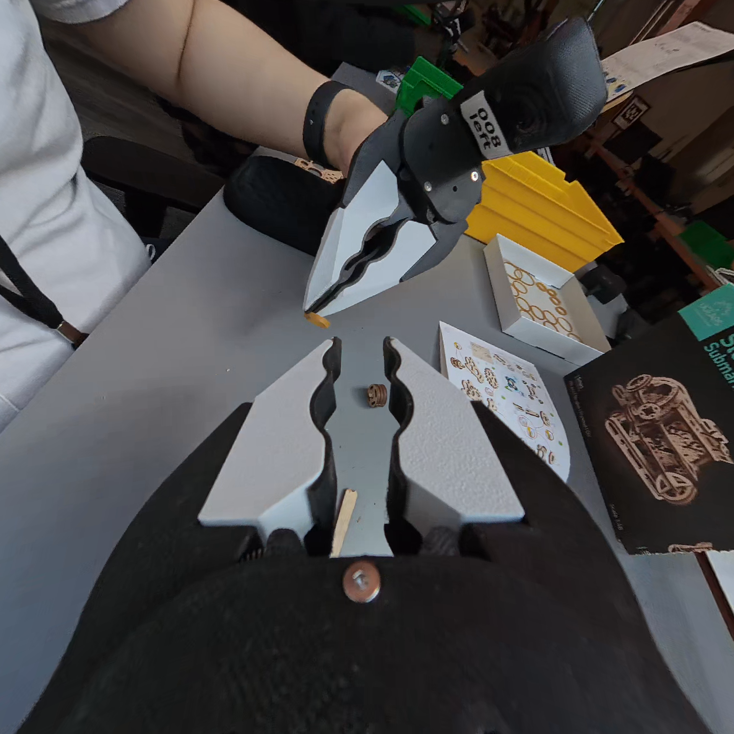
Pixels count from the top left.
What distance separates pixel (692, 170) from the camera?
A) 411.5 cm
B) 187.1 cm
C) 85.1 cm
A
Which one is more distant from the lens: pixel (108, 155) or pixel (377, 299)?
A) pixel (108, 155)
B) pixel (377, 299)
A
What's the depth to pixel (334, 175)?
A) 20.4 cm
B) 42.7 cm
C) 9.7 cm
B
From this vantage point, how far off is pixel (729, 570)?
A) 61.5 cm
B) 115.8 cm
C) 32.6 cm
C
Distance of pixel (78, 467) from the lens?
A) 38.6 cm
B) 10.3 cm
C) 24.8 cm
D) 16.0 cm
D
